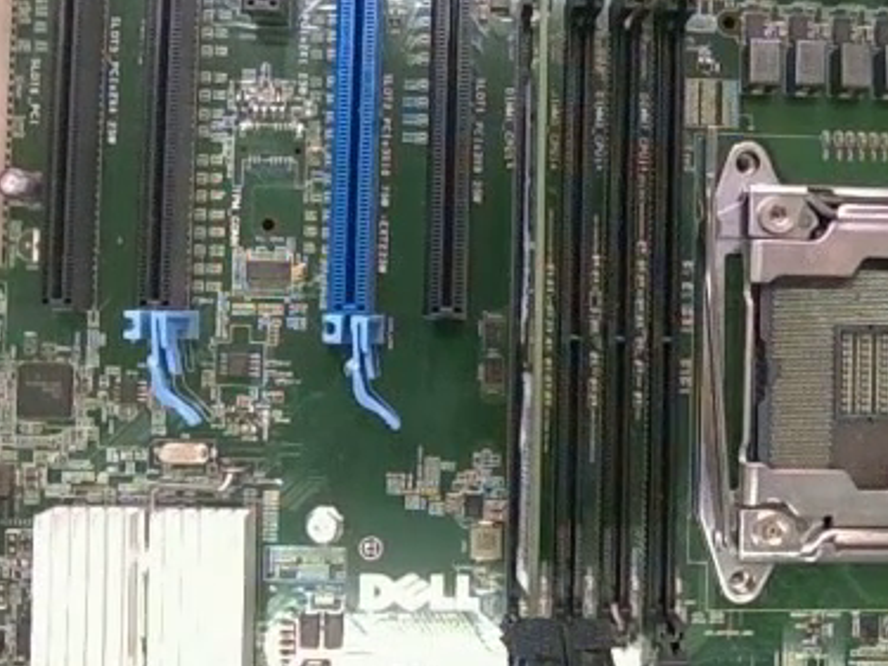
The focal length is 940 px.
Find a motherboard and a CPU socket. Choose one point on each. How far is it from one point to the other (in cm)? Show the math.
Motherboard: at (455, 186), depth ≈ 20.7 cm
CPU socket: at (872, 423), depth ≈ 21.0 cm
Offset in the image plane ≈ 10.8 cm
Depth offset = 21.0 - 20.7 = 0.3 cm
Distance = sqrt(offset in the image plane^2 + depth offset^2) = sqrt(10.8^2 + 0.3^2) = 10.8 cm
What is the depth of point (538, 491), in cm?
20.3
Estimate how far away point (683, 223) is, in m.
0.21
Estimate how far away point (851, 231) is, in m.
0.21
